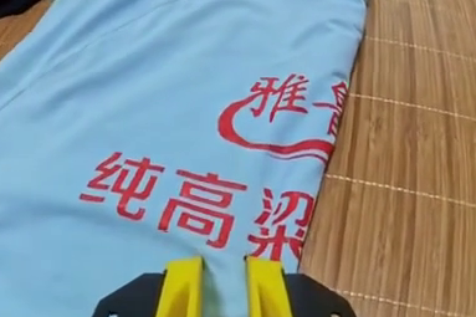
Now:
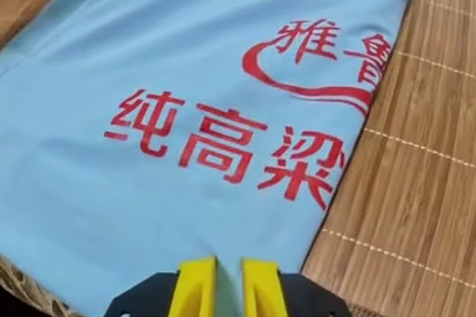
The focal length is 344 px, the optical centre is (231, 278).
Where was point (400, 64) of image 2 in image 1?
[354, 105]
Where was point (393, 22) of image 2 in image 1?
[350, 66]
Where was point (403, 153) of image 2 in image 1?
[369, 195]
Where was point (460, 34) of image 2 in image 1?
[407, 67]
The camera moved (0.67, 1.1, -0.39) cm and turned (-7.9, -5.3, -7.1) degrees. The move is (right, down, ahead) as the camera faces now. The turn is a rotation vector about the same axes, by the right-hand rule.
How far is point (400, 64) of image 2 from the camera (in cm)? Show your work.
Match in image 1: (354, 105)
Lens distortion: too large to triangulate
Estimated depth: about 21.6 cm
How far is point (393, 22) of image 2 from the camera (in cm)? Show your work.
Match in image 1: (350, 66)
Lens distortion: too large to triangulate
Estimated depth: about 20.7 cm
